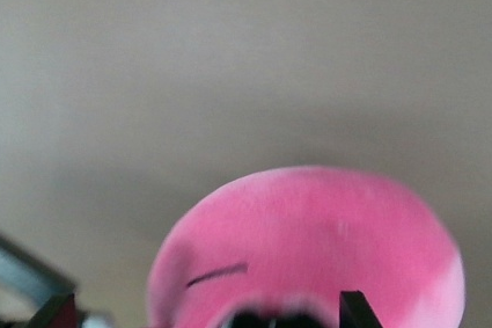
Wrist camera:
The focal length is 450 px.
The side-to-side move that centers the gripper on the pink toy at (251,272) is 1.7 centimetres right.
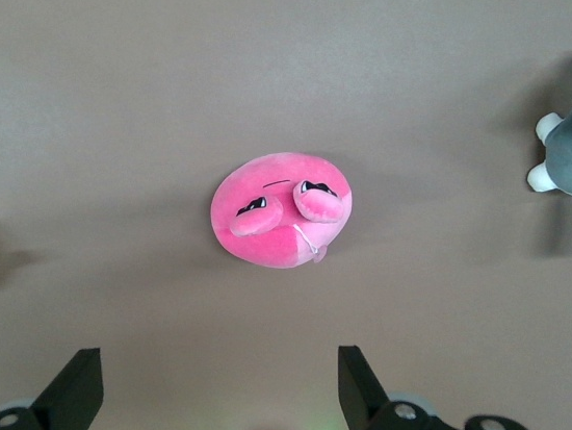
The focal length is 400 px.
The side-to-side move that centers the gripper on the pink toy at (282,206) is 5.3 centimetres right.
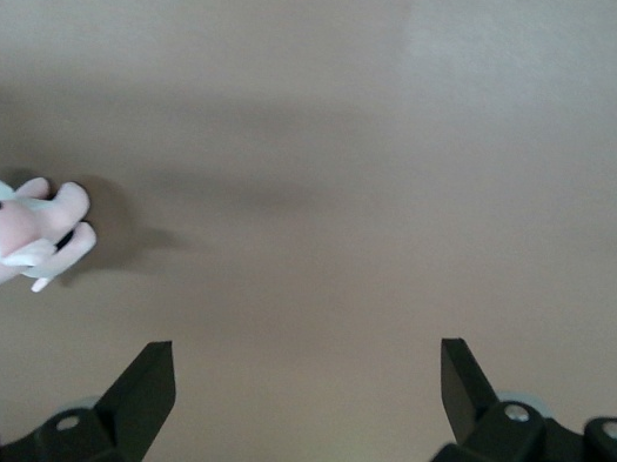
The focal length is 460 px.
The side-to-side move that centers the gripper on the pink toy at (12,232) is 30.7 centimetres left.
